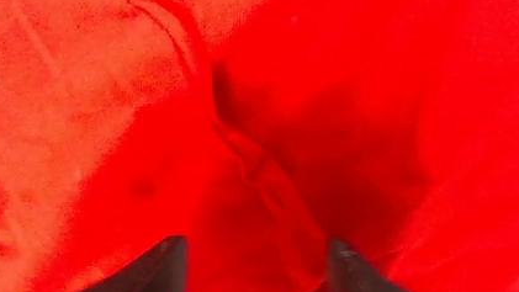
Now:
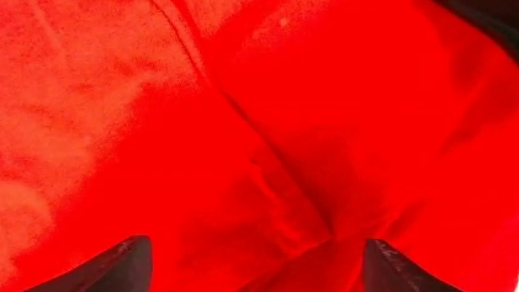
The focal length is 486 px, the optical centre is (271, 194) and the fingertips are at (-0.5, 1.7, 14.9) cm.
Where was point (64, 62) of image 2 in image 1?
[64, 89]
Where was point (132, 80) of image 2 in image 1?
[129, 107]
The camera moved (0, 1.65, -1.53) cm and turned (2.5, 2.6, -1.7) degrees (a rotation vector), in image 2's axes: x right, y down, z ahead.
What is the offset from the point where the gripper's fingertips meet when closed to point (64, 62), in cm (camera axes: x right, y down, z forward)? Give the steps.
Same point in image 1: (64, 89)
Lens distortion: small
Without the rotation = (64, 89) rotated by (-2.5, -2.6, 1.7) degrees = (42, 103)
Parallax in y = 103 − 62 = 41 px
Pixels from centre = 103 − 194 = -91 px
Depth = (focal length × move down − pixels from centre × move ahead) / parallax = (486 × 1.65 − (-91) × (-1.53)) / 41 = (801.9 − 139.23) / 41 = 662.67 / 41 = 16.2 cm
Right of the camera = (x − centre x) × depth / focal length = (64 − 271) × 16.2 / 486 = -6.9 cm
Down from the camera = (y − centre y) × depth / focal length = (62 − 194) × 16.2 / 486 = -4.4 cm
Offset = (right, down, depth) − fingertips = (-6.9, -4.4, 16.2) − (-0.5, 1.7, 14.9) = (-6.4, -6.1, 1.3) cm
Between the fingers? no
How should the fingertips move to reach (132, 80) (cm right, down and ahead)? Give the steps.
Same point in image 1: (129, 107)
Lens distortion: small
Without the rotation = (129, 107) rotated by (-2.5, -2.6, 1.7) degrees = (108, 123)
Parallax in y = 123 − 80 = 43 px
Pixels from centre = 123 − 194 = -71 px
Depth = (focal length × move down − pixels from centre × move ahead) / parallax = (486 × 1.65 − (-71) × (-1.53)) / 43 = (801.9 − 108.63) / 43 = 693.27 / 43 = 16.1 cm
Right of the camera = (x − centre x) × depth / focal length = (132 − 271) × 16.1 / 486 = -4.6 cm
Down from the camera = (y − centre y) × depth / focal length = (80 − 194) × 16.1 / 486 = -3.8 cm
Offset = (right, down, depth) − fingertips = (-4.6, -3.8, 16.1) − (-0.5, 1.7, 14.9) = (-4.1, -5.5, 1.2) cm
Between the fingers? no
